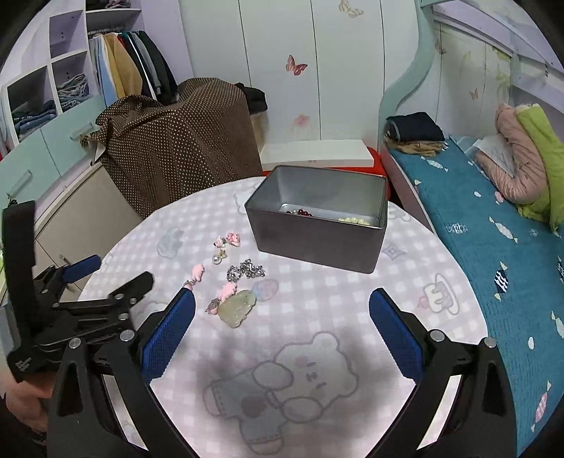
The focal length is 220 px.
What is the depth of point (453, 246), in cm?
53.4
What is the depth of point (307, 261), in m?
0.246
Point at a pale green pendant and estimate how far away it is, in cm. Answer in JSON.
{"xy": [238, 304], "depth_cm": 20.9}
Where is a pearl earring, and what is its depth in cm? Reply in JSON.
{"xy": [216, 259], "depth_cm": 26.2}
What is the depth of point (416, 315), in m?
0.174
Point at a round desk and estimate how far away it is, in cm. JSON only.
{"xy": [353, 317], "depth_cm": 18.8}
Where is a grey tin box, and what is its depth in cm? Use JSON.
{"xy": [317, 226], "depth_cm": 20.1}
